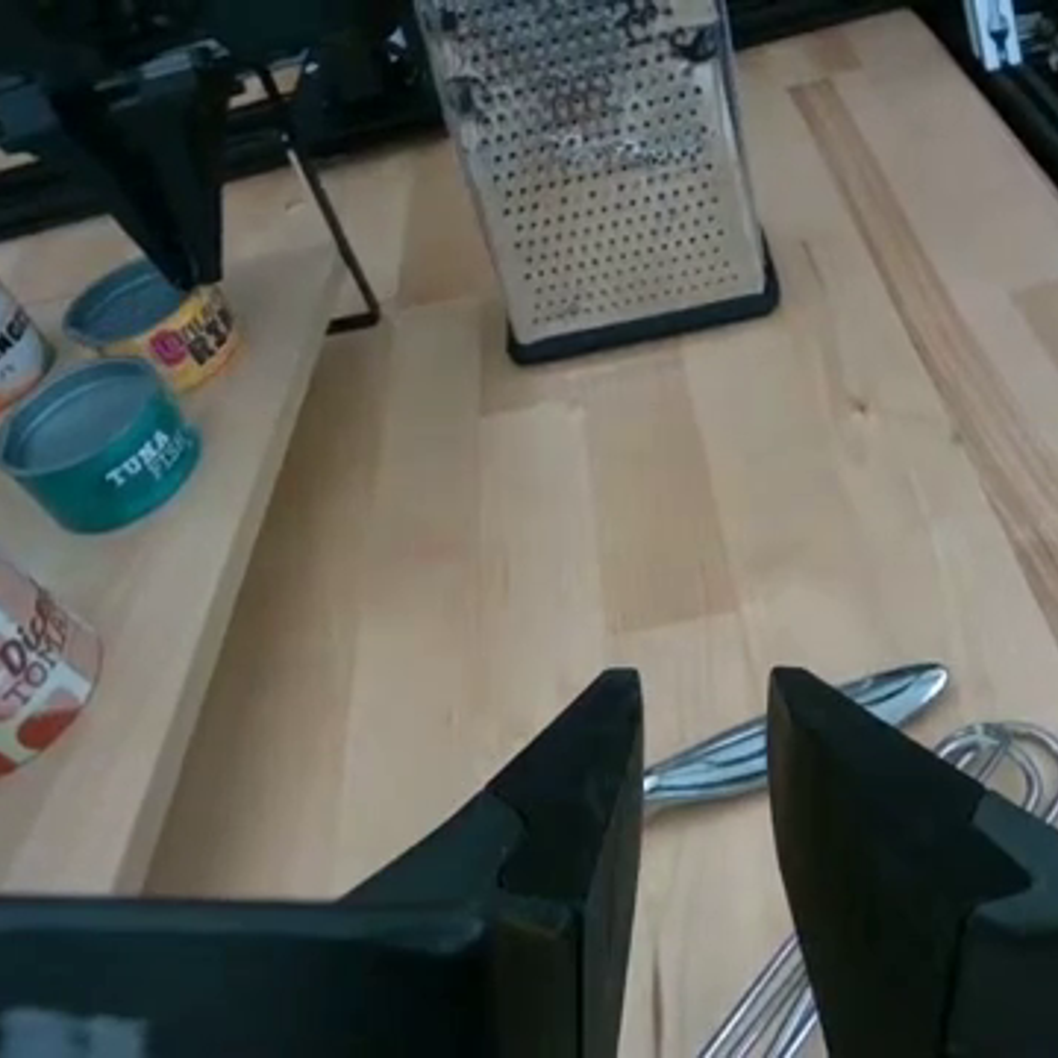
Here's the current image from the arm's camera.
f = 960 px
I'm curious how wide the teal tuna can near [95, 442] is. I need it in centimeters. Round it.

About 6 centimeters.

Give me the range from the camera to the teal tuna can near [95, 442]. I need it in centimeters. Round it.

35 centimeters, roughly.

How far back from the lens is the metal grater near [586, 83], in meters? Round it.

About 0.36 meters from the camera.

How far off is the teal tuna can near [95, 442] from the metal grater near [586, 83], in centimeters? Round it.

Approximately 23 centimeters.

